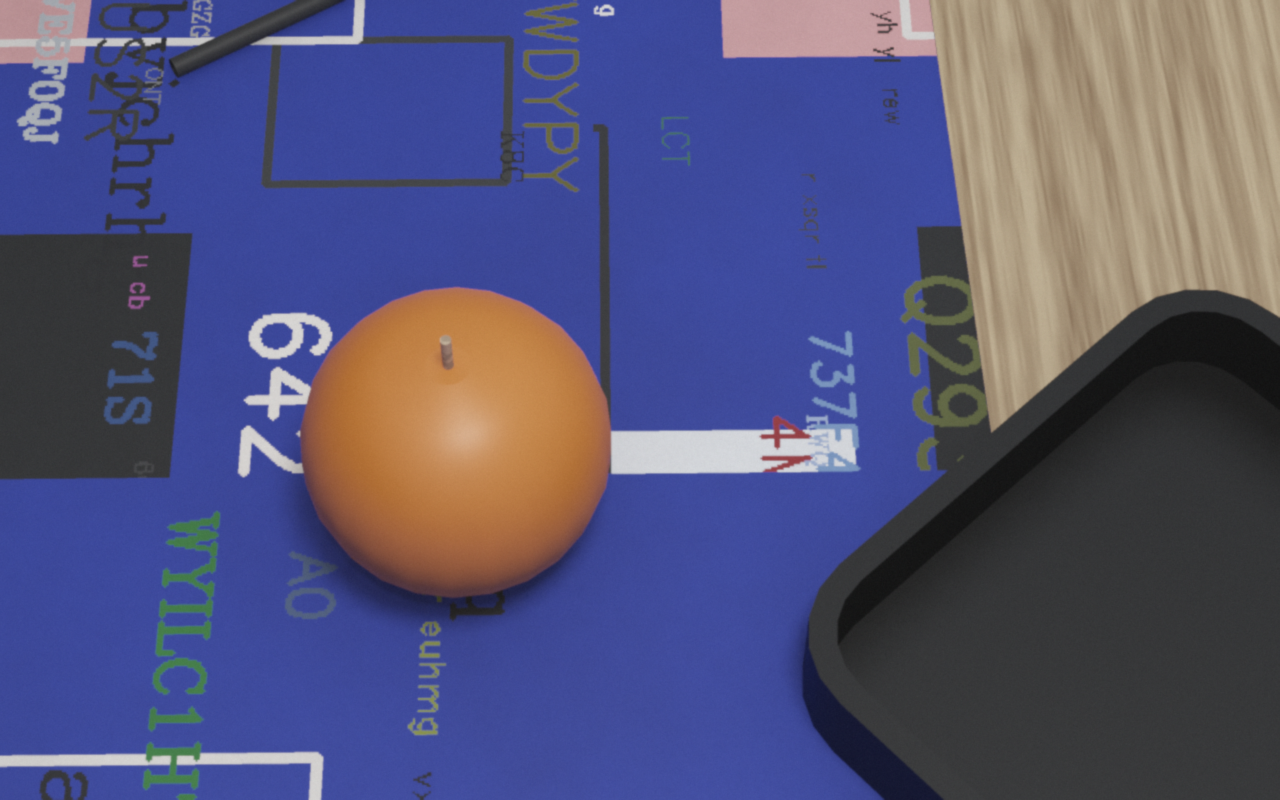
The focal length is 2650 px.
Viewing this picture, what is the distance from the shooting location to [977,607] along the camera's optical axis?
622 mm

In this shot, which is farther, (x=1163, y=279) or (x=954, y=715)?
(x=1163, y=279)

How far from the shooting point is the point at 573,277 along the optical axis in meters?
0.676

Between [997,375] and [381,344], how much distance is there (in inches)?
6.41

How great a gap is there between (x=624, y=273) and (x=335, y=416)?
115 millimetres

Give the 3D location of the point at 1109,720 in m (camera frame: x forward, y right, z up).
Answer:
(0.607, 0.108, -0.073)

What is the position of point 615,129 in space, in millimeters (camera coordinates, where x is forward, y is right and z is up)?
(701, -6, 72)

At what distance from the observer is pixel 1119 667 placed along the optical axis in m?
0.614

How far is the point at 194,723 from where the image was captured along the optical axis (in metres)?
0.610

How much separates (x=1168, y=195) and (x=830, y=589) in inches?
6.39

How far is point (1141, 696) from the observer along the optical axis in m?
0.610

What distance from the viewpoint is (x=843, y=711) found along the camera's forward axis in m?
0.585

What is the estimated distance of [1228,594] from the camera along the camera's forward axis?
2.047ft

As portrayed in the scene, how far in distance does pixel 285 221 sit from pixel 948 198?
6.79 inches

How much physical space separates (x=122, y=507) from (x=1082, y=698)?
233mm

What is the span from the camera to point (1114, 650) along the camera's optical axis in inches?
24.25

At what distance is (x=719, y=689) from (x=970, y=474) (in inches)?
3.02

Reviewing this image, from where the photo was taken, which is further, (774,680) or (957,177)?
(957,177)

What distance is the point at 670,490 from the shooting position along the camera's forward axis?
2.109 feet

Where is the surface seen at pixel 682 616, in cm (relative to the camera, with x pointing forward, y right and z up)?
(62.5, 1.0, -5.1)
